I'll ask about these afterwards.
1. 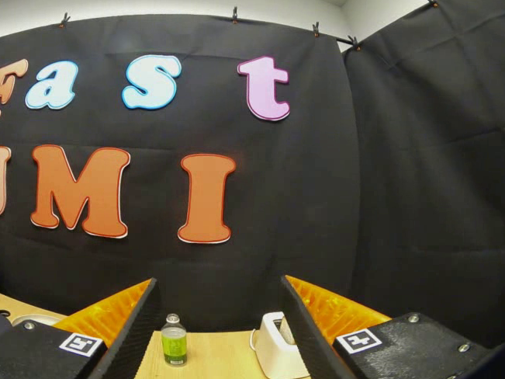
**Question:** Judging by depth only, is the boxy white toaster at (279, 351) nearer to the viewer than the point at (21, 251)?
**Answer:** Yes.

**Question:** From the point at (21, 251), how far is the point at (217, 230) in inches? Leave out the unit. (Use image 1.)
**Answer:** 28.6

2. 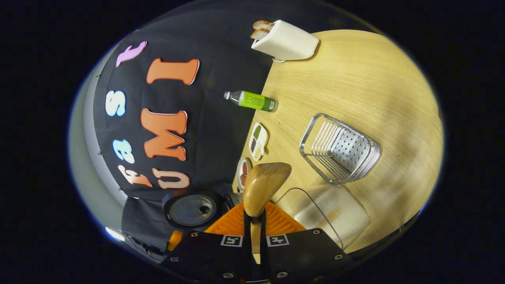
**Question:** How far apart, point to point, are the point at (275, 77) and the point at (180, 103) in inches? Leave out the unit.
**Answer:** 19.9

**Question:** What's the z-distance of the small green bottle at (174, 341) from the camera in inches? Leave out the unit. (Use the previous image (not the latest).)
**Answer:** 18.0

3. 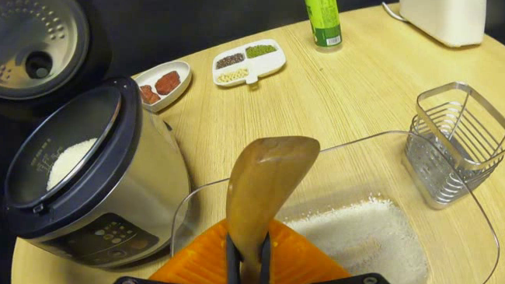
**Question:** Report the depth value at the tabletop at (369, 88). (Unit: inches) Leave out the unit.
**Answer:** 14.2

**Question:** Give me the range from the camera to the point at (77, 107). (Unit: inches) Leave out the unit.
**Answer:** 11.1

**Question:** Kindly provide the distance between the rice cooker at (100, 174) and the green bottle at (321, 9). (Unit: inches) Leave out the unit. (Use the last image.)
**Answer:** 17.6

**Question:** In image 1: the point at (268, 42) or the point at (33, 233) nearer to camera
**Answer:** point at (33, 233)

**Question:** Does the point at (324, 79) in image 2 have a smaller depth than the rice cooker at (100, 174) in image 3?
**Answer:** No.

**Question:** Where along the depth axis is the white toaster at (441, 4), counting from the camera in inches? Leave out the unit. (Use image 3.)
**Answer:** 11.7

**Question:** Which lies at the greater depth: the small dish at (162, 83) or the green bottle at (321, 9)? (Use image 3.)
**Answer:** small dish

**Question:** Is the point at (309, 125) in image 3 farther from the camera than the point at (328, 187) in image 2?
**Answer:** Yes.

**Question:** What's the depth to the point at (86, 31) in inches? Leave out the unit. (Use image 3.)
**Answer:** 8.4

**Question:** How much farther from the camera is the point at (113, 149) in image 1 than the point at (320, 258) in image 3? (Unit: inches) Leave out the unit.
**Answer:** 22.6

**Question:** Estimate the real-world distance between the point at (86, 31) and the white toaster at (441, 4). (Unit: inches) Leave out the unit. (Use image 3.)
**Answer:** 22.8

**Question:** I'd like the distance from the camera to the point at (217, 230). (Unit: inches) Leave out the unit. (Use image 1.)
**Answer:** 29.5

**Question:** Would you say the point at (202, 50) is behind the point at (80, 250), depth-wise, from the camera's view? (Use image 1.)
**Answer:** Yes.

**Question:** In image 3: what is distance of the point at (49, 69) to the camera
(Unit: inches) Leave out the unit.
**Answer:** 9.0

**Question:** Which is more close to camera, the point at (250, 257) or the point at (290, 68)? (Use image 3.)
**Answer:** point at (250, 257)

